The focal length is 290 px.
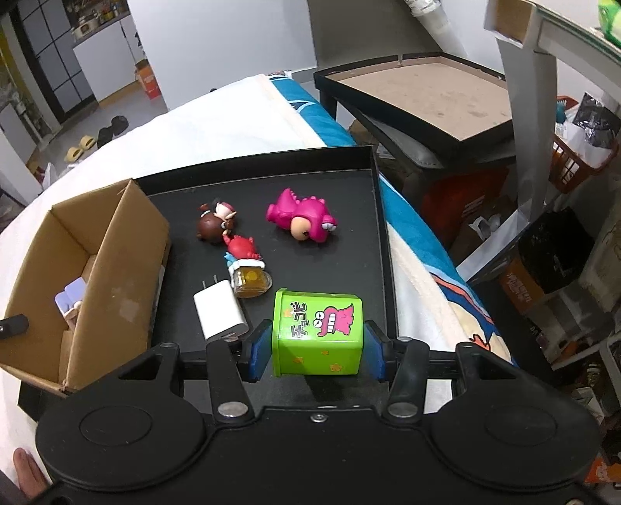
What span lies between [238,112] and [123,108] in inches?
83.35

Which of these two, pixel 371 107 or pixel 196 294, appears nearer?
pixel 196 294

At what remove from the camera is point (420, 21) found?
53.5 centimetres

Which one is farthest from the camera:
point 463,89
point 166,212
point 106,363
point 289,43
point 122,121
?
point 122,121

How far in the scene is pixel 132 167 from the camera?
42.0 cm

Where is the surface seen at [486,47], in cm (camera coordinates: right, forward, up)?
(43.1, 50.4, 53.7)

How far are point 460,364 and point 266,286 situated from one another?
20.0 cm

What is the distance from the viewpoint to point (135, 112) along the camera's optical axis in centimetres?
159.5

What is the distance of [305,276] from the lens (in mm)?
265

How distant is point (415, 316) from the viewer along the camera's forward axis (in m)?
0.23

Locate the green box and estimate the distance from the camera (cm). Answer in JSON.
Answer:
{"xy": [318, 334], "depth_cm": 12.6}

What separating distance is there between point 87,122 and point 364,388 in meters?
2.93

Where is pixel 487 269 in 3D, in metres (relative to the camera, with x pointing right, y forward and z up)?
(0.362, 0.547, -0.029)

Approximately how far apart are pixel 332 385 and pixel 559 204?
25.50 inches

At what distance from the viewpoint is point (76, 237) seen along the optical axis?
0.28 metres

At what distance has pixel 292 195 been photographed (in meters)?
0.28

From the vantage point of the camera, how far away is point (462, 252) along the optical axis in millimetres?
605

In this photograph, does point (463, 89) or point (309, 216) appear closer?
point (309, 216)
